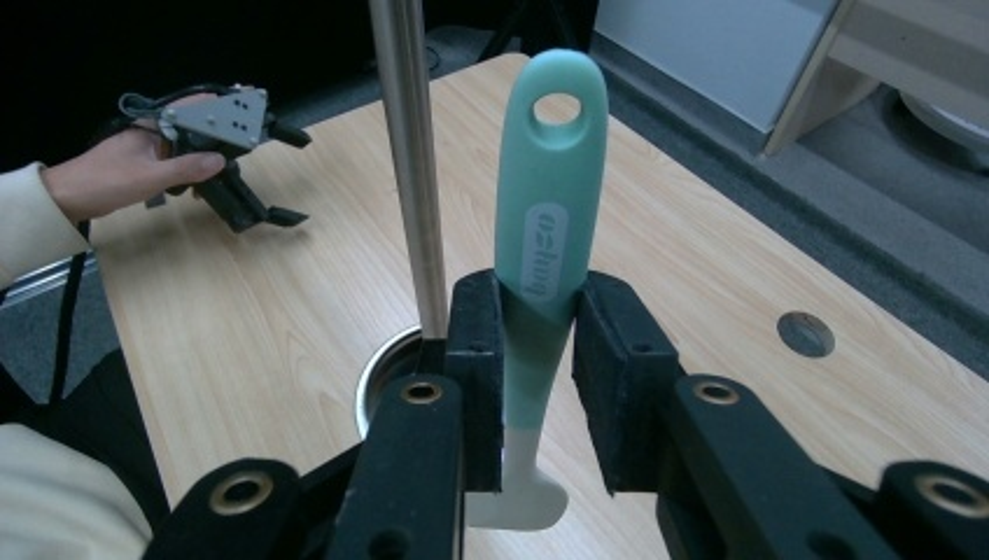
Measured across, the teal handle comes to 1.8 centimeters.
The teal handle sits 8.4 centimeters from the camera.
